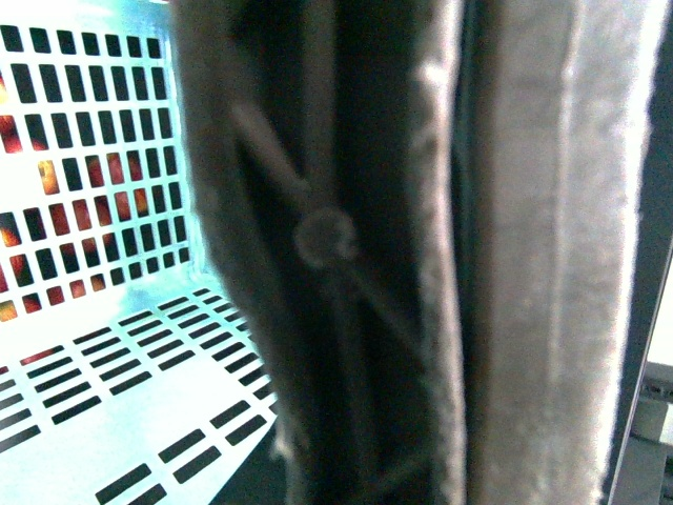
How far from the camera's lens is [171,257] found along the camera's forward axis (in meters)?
0.330

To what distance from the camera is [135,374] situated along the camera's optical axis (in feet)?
0.831

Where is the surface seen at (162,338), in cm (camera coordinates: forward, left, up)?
(28.5, 11.8, -5.4)

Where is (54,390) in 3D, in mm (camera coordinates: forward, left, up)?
(239, 162, -76)

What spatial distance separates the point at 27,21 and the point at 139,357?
0.202m

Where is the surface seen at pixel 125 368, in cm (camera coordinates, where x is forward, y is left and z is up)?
(25.7, 13.0, -6.8)

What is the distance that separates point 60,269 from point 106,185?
0.206ft

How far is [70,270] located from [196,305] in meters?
0.086

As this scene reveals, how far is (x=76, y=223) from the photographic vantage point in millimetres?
272

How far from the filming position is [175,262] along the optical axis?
1.091ft

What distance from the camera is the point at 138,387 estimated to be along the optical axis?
242 mm

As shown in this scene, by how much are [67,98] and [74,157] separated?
35mm

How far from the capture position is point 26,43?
232mm

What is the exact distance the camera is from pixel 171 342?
28.0 centimetres

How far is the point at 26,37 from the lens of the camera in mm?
231

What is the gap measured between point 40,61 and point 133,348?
179 mm

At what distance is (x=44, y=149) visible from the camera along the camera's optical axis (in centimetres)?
24.9

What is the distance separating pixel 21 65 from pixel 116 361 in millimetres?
179
